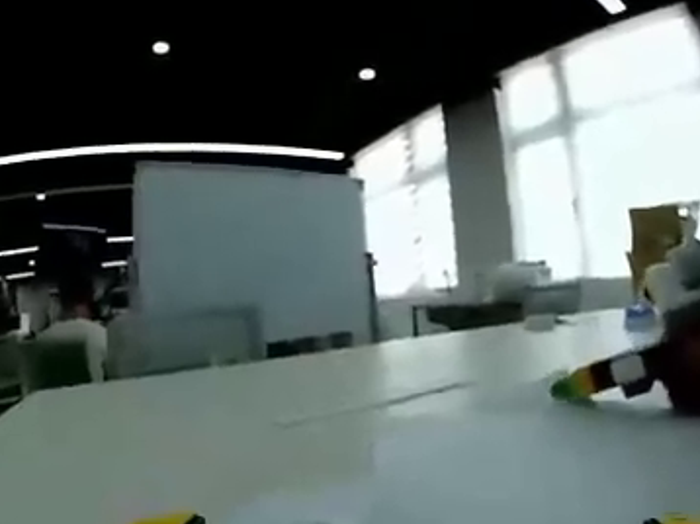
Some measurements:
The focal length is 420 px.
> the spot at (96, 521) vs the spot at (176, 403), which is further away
The spot at (176, 403)
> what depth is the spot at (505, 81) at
~3.01 meters
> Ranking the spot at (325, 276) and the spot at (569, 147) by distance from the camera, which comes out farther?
The spot at (569, 147)
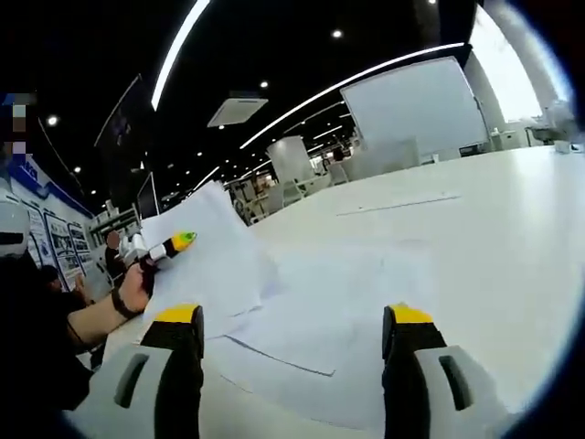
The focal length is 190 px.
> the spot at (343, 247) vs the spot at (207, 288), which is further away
The spot at (343, 247)
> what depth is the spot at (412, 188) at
~0.43 meters
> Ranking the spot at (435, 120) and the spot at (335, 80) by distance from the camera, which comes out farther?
The spot at (335, 80)
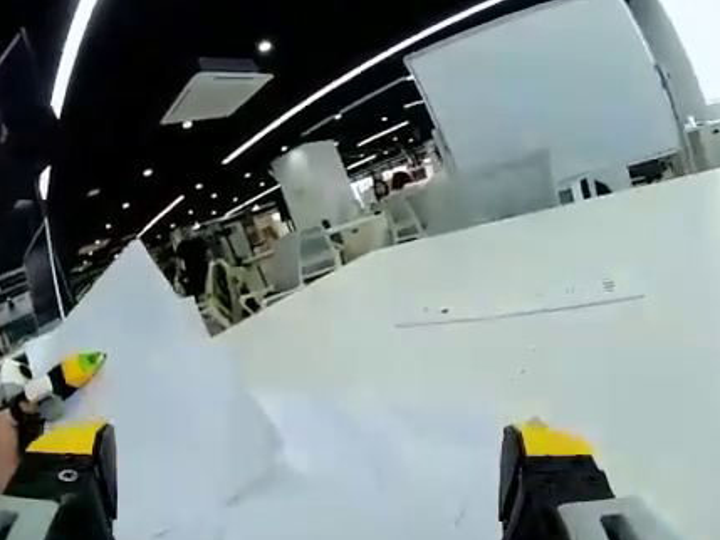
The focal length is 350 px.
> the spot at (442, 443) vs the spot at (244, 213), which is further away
The spot at (244, 213)
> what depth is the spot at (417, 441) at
~0.21 meters
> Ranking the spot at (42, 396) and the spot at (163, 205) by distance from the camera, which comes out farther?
The spot at (163, 205)
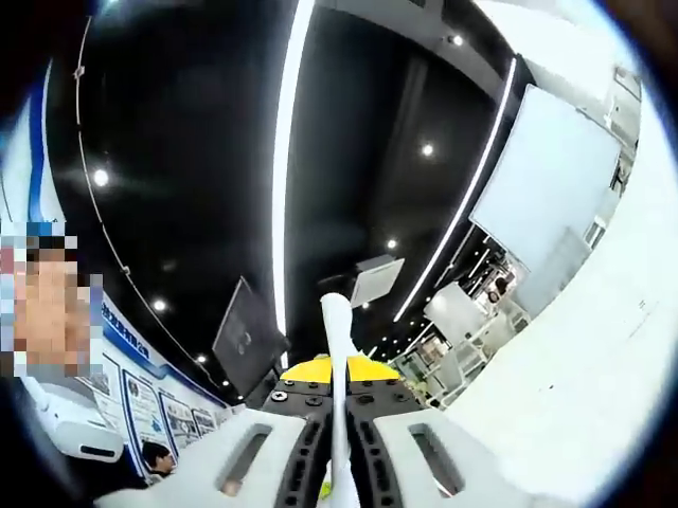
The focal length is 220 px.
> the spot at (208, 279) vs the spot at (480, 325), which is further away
The spot at (480, 325)
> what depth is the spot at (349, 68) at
~1.61 meters
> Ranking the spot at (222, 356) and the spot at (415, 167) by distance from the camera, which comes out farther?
The spot at (415, 167)
